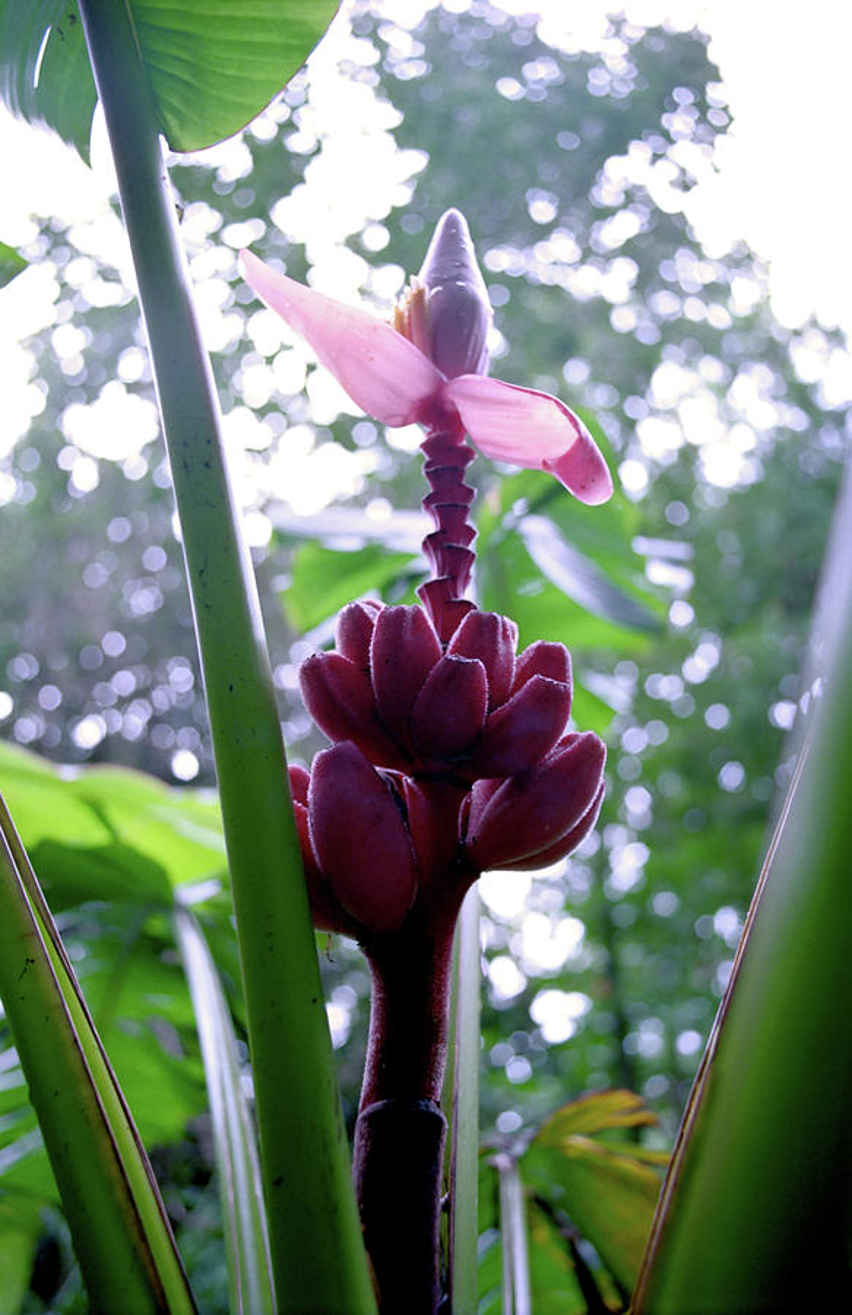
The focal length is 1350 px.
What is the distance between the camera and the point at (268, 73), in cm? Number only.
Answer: 53.2
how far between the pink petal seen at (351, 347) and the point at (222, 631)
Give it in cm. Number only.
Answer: 11.9
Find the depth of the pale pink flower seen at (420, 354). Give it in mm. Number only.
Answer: 458
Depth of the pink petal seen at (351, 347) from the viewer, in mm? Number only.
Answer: 453
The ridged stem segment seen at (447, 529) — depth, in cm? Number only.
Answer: 46.2
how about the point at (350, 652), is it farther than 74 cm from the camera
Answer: Nope.
